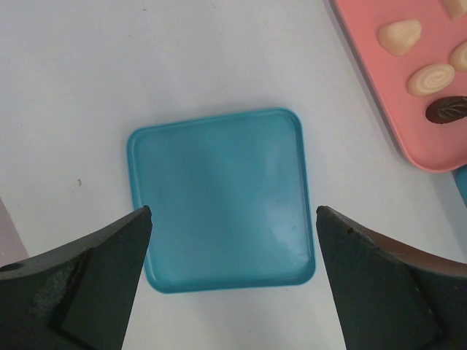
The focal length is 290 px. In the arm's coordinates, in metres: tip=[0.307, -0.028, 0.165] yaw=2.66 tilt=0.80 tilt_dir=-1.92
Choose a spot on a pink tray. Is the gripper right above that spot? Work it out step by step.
Pink tray: pixel (435, 147)
Going straight down, the gripper lands at: (254, 180)
Gap right in the image ~ 0.179 m
Gap up in the image ~ 0.034 m
Image right, in the arm's axes = (cos(yaw), sin(yaw)) = (cos(2.66), sin(2.66)) = (-0.886, 0.463)
Image up, in the arm's axes = (-sin(yaw), cos(yaw)) = (-0.463, -0.886)
Move = gap right * image right + gap up * image up = 0.179 * (-0.886, 0.463) + 0.034 * (-0.463, -0.886) = (-0.174, 0.053) m
New position = tip + move = (0.307, -0.028) + (-0.174, 0.053) = (0.133, 0.025) m
Distance to move = sqrt((-0.174)**2 + 0.053**2) = 0.182 m
Lined up (within 0.02 m)? 0.182 >= 0.02, so no
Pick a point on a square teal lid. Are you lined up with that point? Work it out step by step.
Square teal lid: pixel (221, 180)
Going straight down, the gripper lands at: (254, 180)
Gap right in the image ~ -0.036 m
Gap up in the image ~ 0.000 m
Image right, in the arm's axes = (cos(yaw), sin(yaw)) = (cos(2.66), sin(2.66)) = (-0.886, 0.463)
Image up, in the arm's axes = (-sin(yaw), cos(yaw)) = (-0.463, -0.886)
Move = gap right * image right + gap up * image up = -0.036 * (-0.886, 0.463) + 0.000 * (-0.463, -0.886) = (0.032, -0.017) m
New position = tip + move = (0.307, -0.028) + (0.032, -0.017) = (0.339, -0.045) m
Distance to move = sqrt(0.032**2 + (-0.017)**2) = 0.036 m
Lined up (within 0.02 m)? 0.036 >= 0.02, so no
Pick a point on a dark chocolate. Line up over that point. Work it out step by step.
Dark chocolate: pixel (446, 109)
Going straight down, the gripper lands at: (254, 180)
Gap right in the image ~ 0.180 m
Gap up in the image ~ 0.068 m
Image right, in the arm's axes = (cos(yaw), sin(yaw)) = (cos(2.66), sin(2.66)) = (-0.886, 0.463)
Image up, in the arm's axes = (-sin(yaw), cos(yaw)) = (-0.463, -0.886)
Move = gap right * image right + gap up * image up = 0.180 * (-0.886, 0.463) + 0.068 * (-0.463, -0.886) = (-0.191, 0.023) m
New position = tip + move = (0.307, -0.028) + (-0.191, 0.023) = (0.116, -0.005) m
Distance to move = sqrt((-0.191)**2 + 0.023**2) = 0.192 m
Lined up before moving (within 0.02 m)? 0.192 >= 0.02, so no
